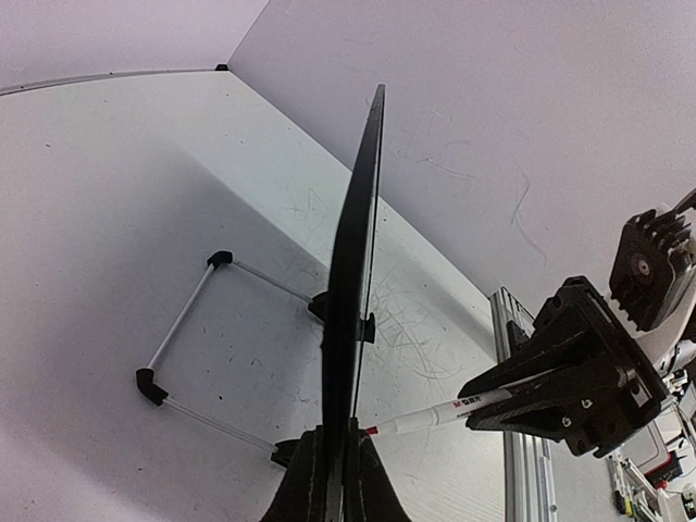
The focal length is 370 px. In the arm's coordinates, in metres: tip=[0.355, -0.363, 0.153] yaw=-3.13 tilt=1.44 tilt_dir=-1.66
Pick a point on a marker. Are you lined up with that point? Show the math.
Marker: at (448, 412)
Spot straight below the gripper: (186, 518)
Error right in the picture: about 0.073 m
Error up in the picture: about 0.040 m
Picture right, in the arm's axes = (cos(yaw), sin(yaw)) = (cos(-3.13), sin(-3.13)) = (-1.000, -0.012)
Picture up, in the arm's axes = (-sin(yaw), cos(yaw)) = (0.012, -1.000)
Move = error right * picture right + error up * picture up = 0.073 * (-1.000, -0.012) + 0.040 * (0.012, -1.000) = (-0.073, -0.041) m
New position = tip + move = (0.355, -0.363) + (-0.073, -0.041) = (0.282, -0.404) m
Length of the move = sqrt((-0.073)^2 + (-0.041)^2) = 0.084 m
Lined up (within 0.02 m)? 0.084 >= 0.02, so no
